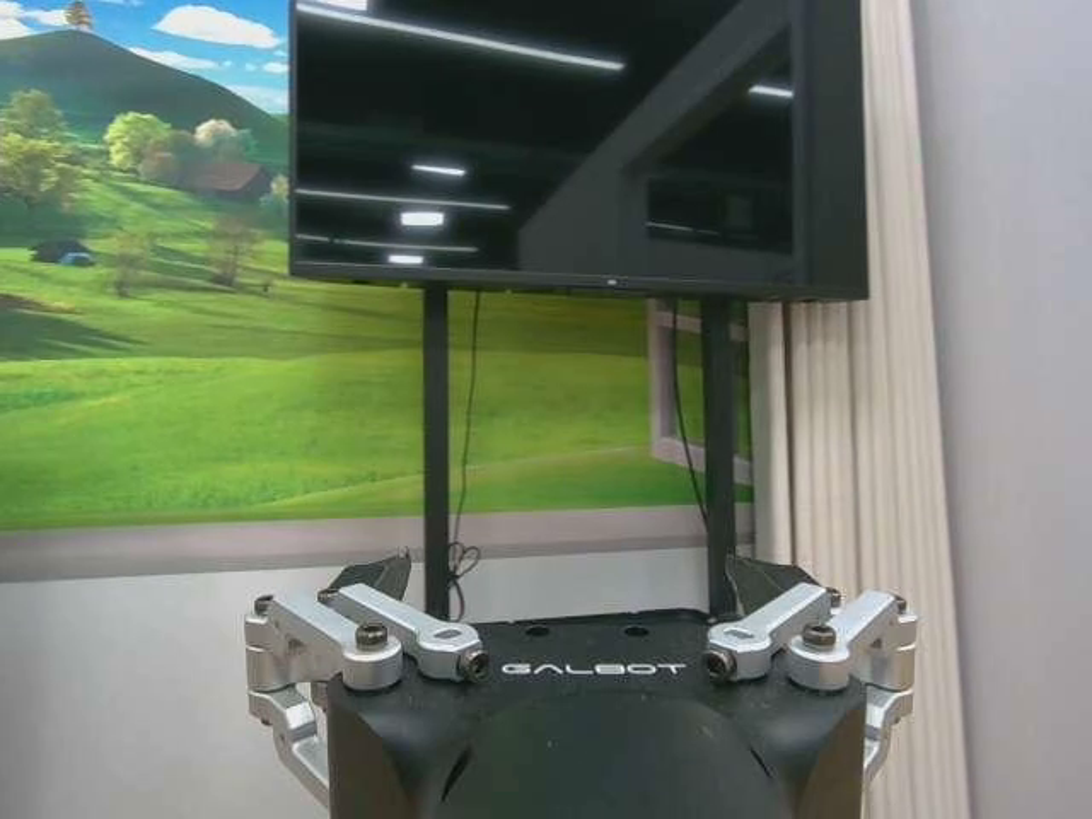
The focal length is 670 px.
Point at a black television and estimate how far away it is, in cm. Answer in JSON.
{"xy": [563, 137], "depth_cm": 103.2}
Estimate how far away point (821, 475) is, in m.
1.224
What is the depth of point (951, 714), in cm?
123.4
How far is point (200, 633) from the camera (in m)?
1.134
